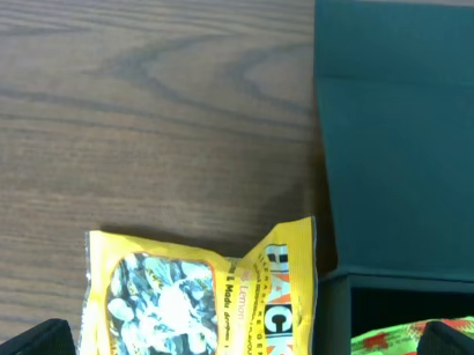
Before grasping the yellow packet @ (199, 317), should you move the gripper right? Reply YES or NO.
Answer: NO.
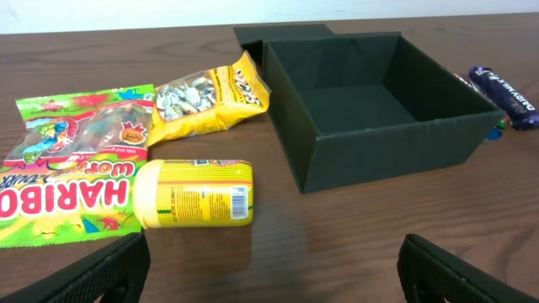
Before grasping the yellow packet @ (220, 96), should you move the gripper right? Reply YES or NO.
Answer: NO.
